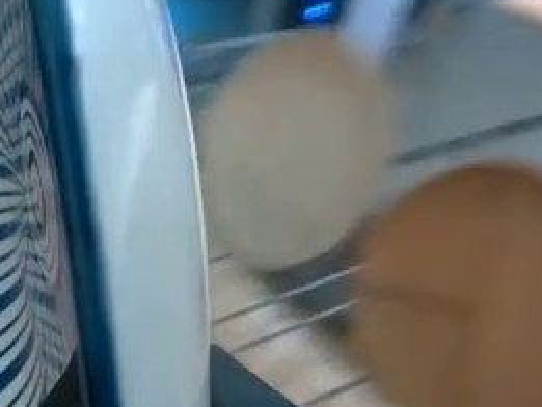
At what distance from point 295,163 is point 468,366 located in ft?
0.721

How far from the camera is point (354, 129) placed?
570 millimetres

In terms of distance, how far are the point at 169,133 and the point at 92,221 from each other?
12 mm

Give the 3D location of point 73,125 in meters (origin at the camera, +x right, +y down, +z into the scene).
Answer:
(-0.017, -0.007, 0.057)

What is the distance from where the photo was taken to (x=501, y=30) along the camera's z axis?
14.057 ft

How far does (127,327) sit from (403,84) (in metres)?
3.441

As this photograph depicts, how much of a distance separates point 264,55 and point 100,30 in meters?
0.578

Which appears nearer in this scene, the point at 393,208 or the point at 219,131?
the point at 393,208

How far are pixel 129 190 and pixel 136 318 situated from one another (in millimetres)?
12

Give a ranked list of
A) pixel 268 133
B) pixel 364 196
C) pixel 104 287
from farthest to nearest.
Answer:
pixel 268 133 > pixel 364 196 > pixel 104 287

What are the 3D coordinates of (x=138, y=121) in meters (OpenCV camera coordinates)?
(-0.012, -0.008, 0.062)

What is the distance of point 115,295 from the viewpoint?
0.196 ft

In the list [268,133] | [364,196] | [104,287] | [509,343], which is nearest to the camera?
[104,287]

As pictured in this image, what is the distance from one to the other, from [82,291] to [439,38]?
4130 mm

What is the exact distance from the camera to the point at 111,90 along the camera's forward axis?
0.059 metres

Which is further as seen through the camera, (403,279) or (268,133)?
(268,133)

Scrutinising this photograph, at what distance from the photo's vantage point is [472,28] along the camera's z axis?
424.0 centimetres

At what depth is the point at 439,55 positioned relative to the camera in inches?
149.08

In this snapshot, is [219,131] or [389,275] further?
[219,131]

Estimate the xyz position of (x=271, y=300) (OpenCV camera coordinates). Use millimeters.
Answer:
(-2, 89, 635)

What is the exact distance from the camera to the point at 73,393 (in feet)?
0.261

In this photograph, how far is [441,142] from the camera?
296.7cm

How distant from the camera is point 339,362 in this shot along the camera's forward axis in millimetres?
591
